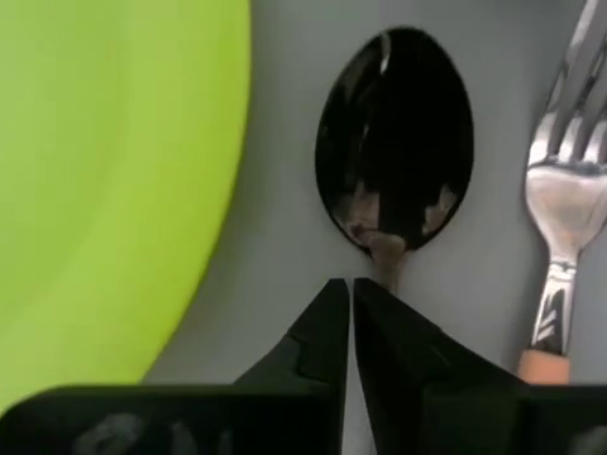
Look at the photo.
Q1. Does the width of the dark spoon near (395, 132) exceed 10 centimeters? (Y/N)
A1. N.

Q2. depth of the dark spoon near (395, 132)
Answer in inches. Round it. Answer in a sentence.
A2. The depth of the dark spoon near (395, 132) is 4 inches.

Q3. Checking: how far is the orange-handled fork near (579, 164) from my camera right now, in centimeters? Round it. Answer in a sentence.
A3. The orange-handled fork near (579, 164) sits 11 centimeters from the camera.

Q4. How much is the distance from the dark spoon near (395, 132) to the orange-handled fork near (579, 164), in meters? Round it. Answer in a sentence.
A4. The real-world distance between the dark spoon near (395, 132) and the orange-handled fork near (579, 164) is approximately 0.05 meters.

